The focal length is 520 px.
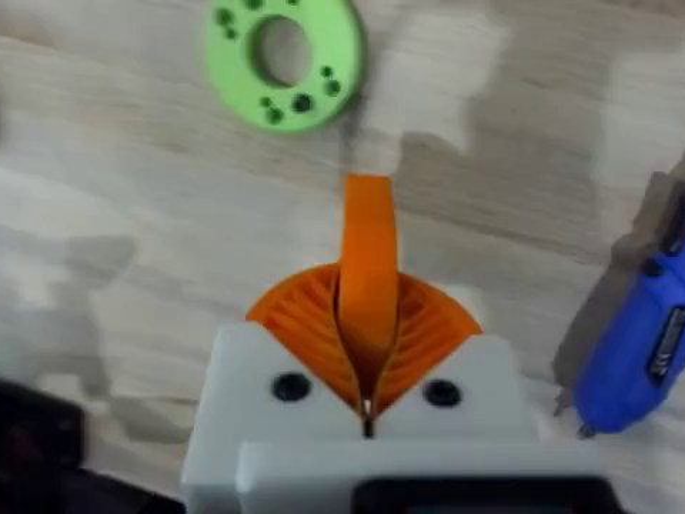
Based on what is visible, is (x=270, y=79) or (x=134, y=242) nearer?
(x=270, y=79)

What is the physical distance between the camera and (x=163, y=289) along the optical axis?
0.389m

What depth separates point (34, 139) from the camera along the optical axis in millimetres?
362

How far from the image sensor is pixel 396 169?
0.317 meters

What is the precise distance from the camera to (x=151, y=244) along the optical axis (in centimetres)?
37.6

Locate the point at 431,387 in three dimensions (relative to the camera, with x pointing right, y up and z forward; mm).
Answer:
(24, -35, 139)

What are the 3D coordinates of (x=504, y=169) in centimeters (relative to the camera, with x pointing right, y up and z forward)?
(9.5, 5.2, 30.3)

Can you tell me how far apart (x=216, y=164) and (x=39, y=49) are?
0.434 feet

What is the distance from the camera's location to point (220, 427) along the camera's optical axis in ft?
0.419

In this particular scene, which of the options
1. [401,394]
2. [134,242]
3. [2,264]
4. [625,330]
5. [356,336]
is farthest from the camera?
[2,264]

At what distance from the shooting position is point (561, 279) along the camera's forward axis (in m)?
0.321

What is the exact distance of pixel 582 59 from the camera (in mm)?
272

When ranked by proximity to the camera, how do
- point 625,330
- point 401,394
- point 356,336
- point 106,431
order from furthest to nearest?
1. point 106,431
2. point 625,330
3. point 356,336
4. point 401,394

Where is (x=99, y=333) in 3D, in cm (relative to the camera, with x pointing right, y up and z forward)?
(-19.3, -6.0, 41.9)

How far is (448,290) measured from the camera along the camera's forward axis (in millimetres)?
340

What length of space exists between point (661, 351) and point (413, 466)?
0.234m

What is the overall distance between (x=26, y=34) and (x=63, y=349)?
240 millimetres

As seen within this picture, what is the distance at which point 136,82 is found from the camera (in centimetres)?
33.0

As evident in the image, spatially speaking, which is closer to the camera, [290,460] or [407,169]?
[290,460]

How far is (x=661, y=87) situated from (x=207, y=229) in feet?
0.936

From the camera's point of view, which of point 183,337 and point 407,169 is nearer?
point 407,169

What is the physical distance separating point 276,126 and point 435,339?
0.182 metres

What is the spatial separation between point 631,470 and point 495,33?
11.98 inches
